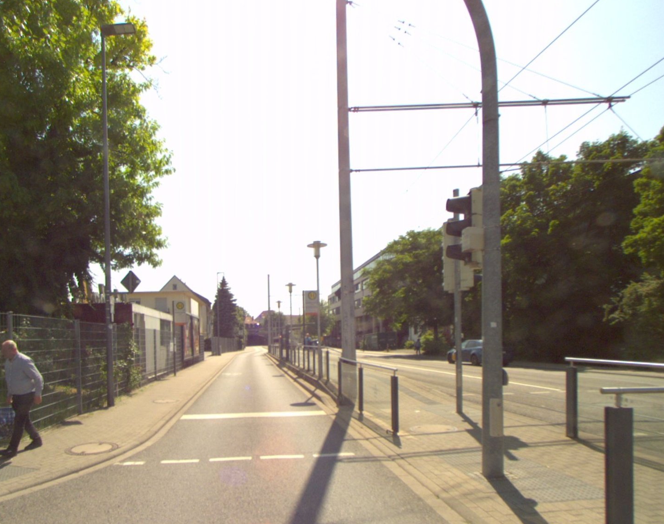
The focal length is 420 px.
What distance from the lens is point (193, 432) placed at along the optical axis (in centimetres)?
730

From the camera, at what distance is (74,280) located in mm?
12350

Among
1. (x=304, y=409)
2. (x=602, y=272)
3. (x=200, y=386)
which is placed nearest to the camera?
(x=304, y=409)

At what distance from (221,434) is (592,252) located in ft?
96.0

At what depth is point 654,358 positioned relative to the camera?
19.6 m

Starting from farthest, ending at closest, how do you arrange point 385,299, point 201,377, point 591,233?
point 385,299, point 591,233, point 201,377

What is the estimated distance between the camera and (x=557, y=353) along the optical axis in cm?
2749

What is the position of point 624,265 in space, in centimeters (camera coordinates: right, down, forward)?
(1589, 57, 2750)

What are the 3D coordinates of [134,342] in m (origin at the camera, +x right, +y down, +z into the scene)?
(-6.32, 2.43, 12.30)

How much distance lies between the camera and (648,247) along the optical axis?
18770 mm

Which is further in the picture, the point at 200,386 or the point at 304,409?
the point at 200,386

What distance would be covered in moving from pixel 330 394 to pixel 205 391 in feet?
17.5

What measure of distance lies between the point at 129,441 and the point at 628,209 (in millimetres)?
28212

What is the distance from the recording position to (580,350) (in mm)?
30684

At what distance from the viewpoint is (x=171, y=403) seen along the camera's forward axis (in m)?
10.4

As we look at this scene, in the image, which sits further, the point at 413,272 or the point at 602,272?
the point at 413,272

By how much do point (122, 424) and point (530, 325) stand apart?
25.8m

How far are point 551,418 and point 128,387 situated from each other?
415 inches

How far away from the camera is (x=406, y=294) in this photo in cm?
4278

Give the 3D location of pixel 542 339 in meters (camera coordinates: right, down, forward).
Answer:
(12.19, 4.85, 27.47)

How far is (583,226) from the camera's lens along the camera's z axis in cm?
2906

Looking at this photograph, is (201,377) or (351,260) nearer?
(351,260)

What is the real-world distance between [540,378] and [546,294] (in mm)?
12621
